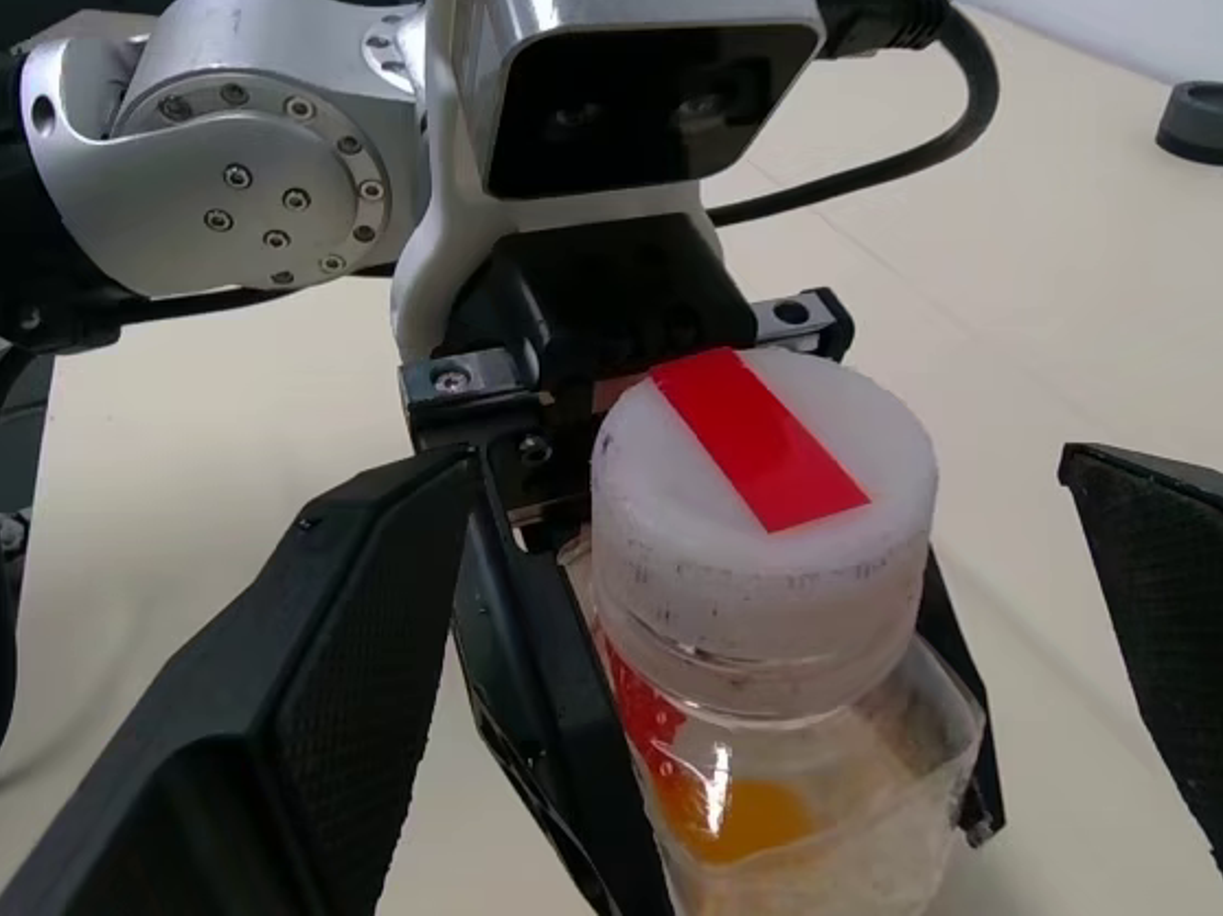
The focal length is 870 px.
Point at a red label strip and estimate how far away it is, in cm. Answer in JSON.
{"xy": [768, 454], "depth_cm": 9.7}
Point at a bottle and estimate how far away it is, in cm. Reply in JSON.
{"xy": [792, 588], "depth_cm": 8.5}
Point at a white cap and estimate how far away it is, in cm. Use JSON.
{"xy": [752, 621], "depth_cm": 8.7}
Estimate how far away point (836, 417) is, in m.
0.103
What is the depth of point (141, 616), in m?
0.277
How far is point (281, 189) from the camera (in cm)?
19.4
